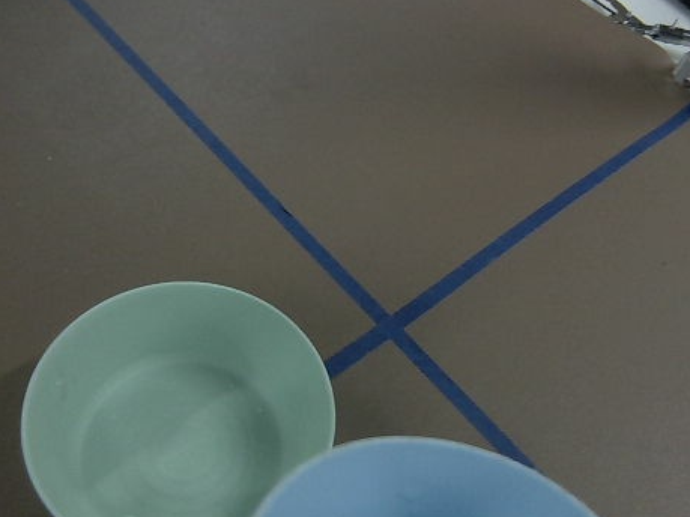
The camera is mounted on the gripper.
How far is the spot at x=304, y=24 from where the picture was taken? Tell me briefly.
Roughly 0.497 m from the viewpoint.
Tell me the distance from the viewpoint to the spot at x=396, y=356. Tell me briefly.
0.349 m or so.
The spot at x=256, y=390 vs the spot at x=284, y=83: is the first one nearer the camera? True or false?
true
